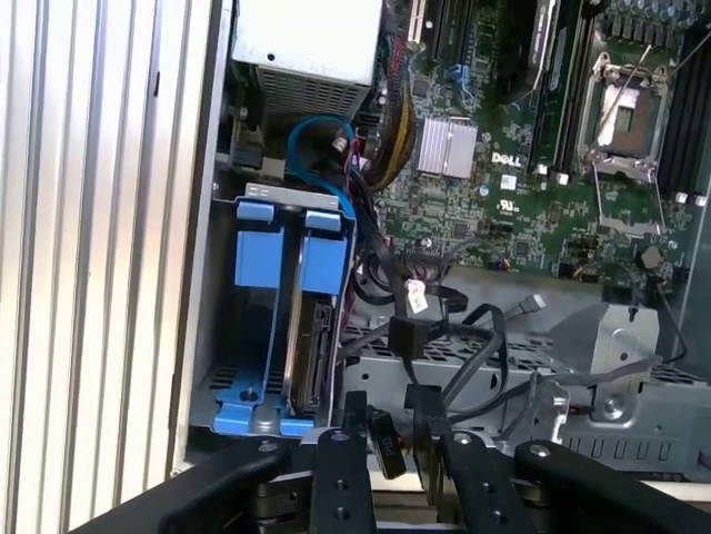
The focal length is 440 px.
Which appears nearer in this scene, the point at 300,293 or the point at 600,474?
the point at 600,474

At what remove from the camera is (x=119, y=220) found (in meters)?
0.344

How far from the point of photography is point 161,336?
1.176ft

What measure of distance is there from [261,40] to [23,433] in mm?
362

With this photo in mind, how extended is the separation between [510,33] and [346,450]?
0.324 m

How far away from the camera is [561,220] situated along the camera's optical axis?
375mm

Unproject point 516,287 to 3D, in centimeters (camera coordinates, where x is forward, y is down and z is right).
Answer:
(38.6, 1.3, 14.0)

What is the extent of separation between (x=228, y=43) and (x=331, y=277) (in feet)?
0.367

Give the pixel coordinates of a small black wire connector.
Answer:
(386, 444)

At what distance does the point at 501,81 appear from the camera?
322mm

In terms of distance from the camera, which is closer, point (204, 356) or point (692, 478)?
point (204, 356)

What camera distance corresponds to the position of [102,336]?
1.154ft

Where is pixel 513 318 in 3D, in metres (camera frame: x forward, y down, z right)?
(0.387, 0.041, 0.139)

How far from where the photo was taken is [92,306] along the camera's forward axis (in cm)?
34.8

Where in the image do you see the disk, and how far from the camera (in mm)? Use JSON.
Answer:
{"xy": [313, 358], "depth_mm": 223}

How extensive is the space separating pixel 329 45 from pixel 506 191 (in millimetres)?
221

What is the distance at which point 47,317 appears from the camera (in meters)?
0.343

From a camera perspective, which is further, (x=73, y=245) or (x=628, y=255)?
(x=628, y=255)

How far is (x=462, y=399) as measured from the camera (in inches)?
11.45
